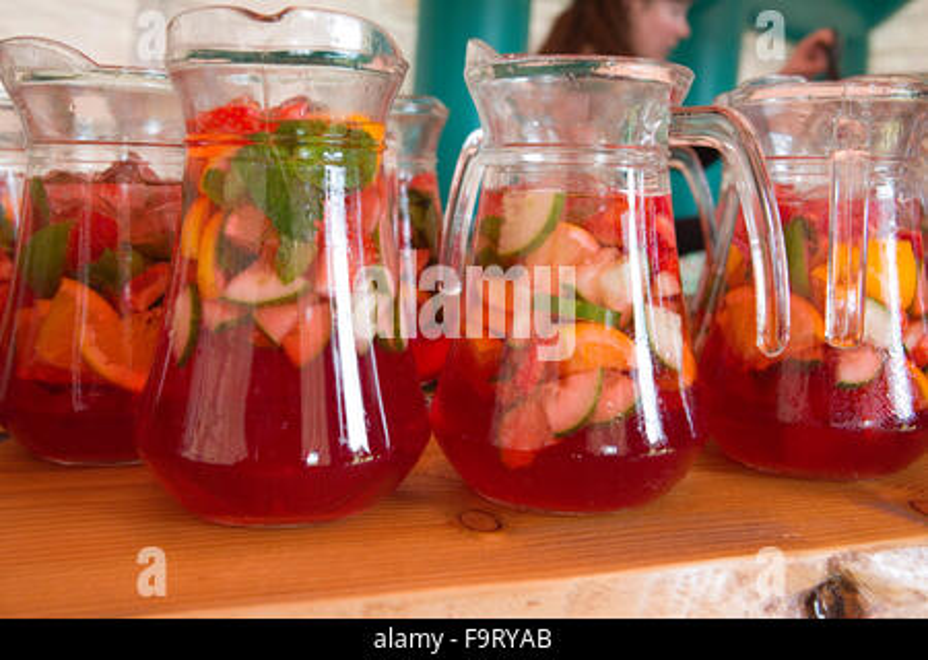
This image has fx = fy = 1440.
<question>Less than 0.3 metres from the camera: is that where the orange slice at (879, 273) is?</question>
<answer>no</answer>
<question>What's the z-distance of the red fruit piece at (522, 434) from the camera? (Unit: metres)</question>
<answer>0.711 metres</answer>
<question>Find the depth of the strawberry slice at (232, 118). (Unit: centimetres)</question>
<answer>67.7 centimetres</answer>
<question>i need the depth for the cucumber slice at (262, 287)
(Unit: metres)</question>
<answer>0.676 metres</answer>
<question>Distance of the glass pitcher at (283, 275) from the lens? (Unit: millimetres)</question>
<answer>678 millimetres</answer>
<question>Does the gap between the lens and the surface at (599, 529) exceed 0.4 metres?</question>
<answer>yes</answer>
